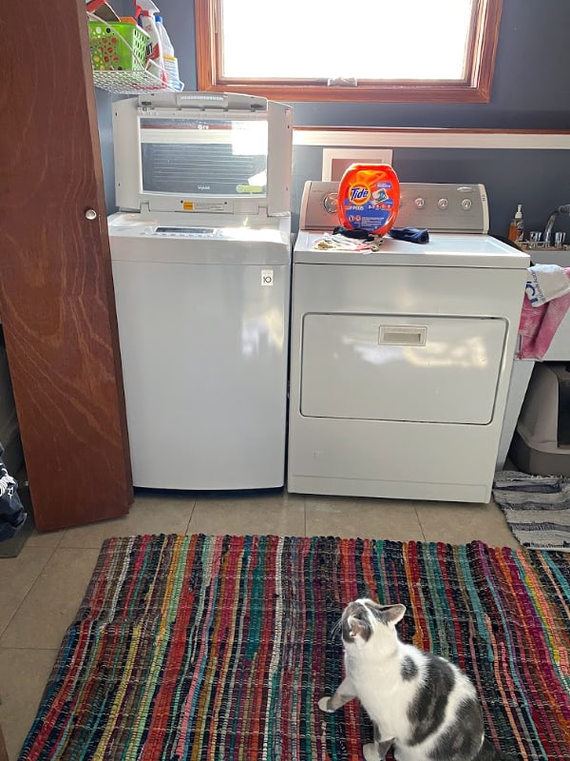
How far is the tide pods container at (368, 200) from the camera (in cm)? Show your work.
Opposite edges: (373, 163), (373, 236)
Physical span ≈ 24.5 cm
Span in the image = 236 - 163 = 73 px
Focal length ≈ 570 px
Depth = focal length × physical span / span in the image = 570 × 24.5 / 73 = 191.3 cm
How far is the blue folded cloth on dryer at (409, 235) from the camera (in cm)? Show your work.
Opposite edges: (389, 233), (429, 237)
Physical span ≈ 13.8 cm
Span in the image = √((429 - 389)² + (237 - 233)²) = 40 px
Depth = focal length × physical span / span in the image = 570 × 13.8 / 40 = 196.7 cm
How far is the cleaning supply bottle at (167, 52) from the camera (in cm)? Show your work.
Opposite edges: (158, 14), (177, 90)
Physical span ≈ 28.9 cm
Span in the image = √((177 - 158)² + (90 - 14)²) = 78 px
Depth = focal length × physical span / span in the image = 570 × 28.9 / 78 = 211.2 cm
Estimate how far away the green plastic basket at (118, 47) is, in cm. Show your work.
Opposite edges: (89, 42), (149, 42)
Physical span ≈ 18.0 cm
Span in the image = 149 - 89 = 60 px
Depth = focal length × physical span / span in the image = 570 × 18.0 / 60 = 171.0 cm
